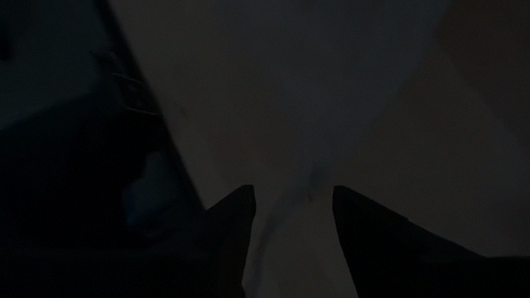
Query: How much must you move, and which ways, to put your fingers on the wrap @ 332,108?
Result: Right by 4.5 cm, up by 1.0 cm and forward by 12.8 cm.
